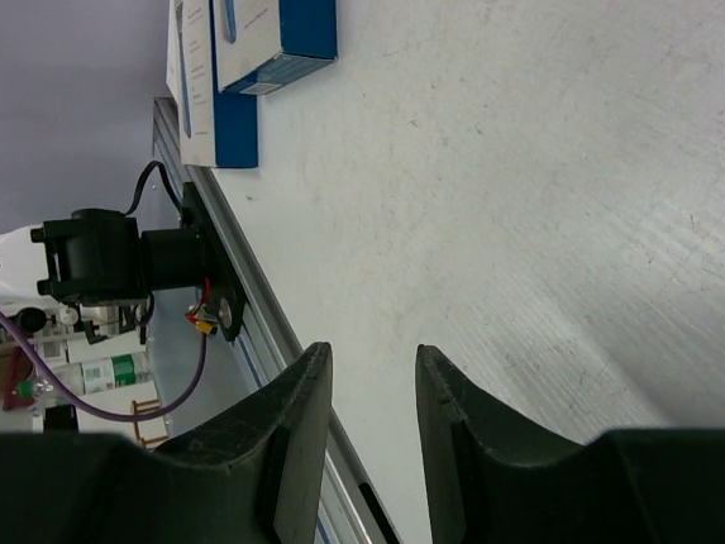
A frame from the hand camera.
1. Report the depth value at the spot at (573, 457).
roughly 1.4 in
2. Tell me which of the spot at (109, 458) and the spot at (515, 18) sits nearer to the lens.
the spot at (109, 458)
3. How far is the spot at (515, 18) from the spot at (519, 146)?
roughly 1.8 in
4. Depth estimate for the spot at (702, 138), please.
roughly 5.0 in
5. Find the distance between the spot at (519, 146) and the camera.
roughly 7.1 in
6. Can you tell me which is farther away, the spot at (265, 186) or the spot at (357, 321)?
the spot at (265, 186)
